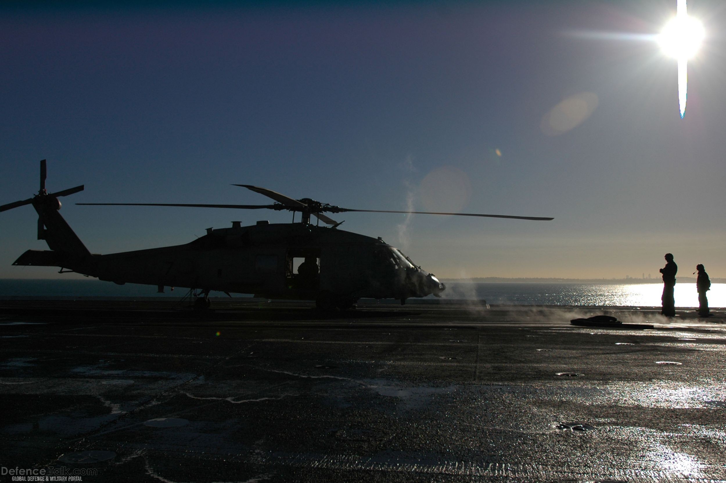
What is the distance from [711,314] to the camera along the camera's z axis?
18.7m

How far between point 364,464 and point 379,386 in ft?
8.32

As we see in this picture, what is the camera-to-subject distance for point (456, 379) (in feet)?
22.0

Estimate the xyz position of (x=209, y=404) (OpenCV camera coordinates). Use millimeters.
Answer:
(-1771, 1878, 5422)

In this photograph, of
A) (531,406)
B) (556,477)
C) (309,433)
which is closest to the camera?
(556,477)

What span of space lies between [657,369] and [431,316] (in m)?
11.7

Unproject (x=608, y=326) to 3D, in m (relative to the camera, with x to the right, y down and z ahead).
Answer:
(7.29, 2.52, 13.98)

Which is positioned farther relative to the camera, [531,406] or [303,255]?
[303,255]

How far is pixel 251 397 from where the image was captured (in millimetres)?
5758

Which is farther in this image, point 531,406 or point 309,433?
point 531,406

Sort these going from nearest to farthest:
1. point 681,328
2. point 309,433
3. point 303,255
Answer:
point 309,433 → point 681,328 → point 303,255

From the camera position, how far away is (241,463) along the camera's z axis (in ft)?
12.4

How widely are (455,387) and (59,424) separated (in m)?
4.53

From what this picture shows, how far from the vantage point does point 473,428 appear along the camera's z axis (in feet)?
15.0

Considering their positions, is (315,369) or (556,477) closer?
(556,477)

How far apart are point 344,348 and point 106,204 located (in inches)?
583

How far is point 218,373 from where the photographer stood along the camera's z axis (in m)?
7.09

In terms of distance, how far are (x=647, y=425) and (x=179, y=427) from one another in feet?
15.2

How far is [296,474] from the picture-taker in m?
3.57

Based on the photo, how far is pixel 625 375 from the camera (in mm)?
6902

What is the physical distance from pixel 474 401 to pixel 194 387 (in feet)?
11.8

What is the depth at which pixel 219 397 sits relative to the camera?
5.76 metres

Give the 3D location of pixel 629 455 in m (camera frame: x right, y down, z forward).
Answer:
(2.21, 1.78, 3.91)
